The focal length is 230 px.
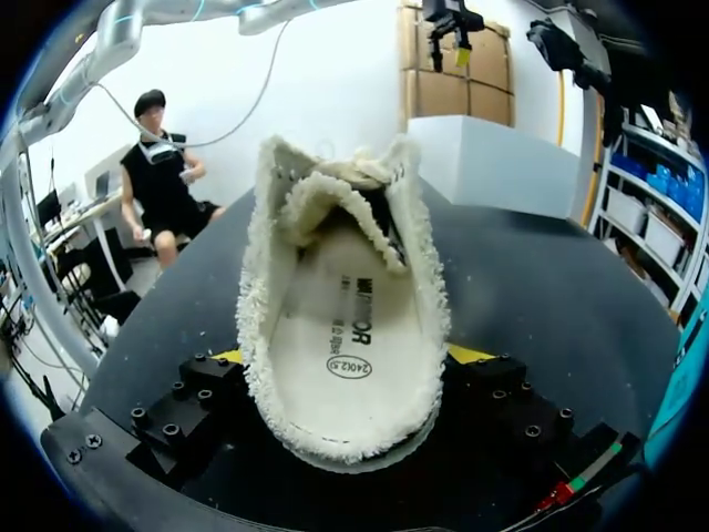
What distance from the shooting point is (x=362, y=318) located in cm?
10.9

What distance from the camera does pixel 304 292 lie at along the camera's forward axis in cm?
12.3

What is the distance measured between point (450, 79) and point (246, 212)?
1459 millimetres

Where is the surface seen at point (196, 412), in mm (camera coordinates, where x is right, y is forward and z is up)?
(-47, 47, -44)

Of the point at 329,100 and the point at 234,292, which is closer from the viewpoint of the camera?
the point at 234,292

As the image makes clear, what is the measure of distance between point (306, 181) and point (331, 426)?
4.11 inches

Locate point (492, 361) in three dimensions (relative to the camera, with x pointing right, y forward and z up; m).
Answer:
(0.051, 0.070, -0.036)

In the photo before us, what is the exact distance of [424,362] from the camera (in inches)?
2.80

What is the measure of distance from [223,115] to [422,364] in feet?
5.842

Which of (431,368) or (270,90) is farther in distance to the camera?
(270,90)

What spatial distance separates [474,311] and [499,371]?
90 millimetres

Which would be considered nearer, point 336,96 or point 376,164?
point 376,164

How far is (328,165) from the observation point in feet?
0.538

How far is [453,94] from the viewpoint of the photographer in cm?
106.4

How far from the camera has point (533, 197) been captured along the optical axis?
0.317 metres

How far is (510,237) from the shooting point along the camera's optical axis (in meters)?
0.245

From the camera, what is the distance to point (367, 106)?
3.999ft

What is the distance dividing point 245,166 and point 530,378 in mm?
1732

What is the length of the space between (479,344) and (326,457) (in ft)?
0.362

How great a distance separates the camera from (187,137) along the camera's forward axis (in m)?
1.226

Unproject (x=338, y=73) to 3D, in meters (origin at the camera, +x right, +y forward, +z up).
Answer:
(-0.099, 1.093, 1.164)

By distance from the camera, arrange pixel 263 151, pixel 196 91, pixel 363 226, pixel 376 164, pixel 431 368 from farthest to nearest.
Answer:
pixel 196 91 > pixel 376 164 > pixel 363 226 > pixel 263 151 > pixel 431 368

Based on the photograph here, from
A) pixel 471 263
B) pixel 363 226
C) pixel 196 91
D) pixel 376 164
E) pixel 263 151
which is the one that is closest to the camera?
pixel 263 151
